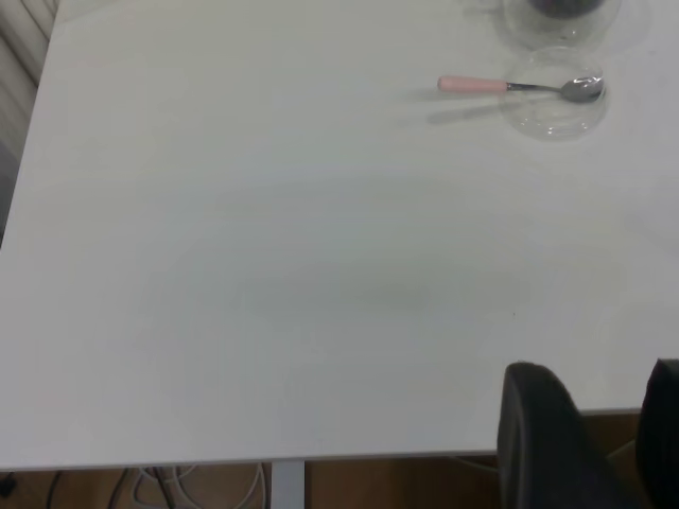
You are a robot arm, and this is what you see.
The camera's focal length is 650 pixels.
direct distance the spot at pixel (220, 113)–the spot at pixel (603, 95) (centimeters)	33.2
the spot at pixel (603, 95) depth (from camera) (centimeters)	55.6
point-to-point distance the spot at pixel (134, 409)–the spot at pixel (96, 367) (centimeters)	4.7
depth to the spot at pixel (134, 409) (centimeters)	47.8
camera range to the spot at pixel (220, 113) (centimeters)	58.5
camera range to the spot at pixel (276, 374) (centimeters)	48.1
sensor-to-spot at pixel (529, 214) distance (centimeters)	51.8
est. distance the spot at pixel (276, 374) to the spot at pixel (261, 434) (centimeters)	4.4
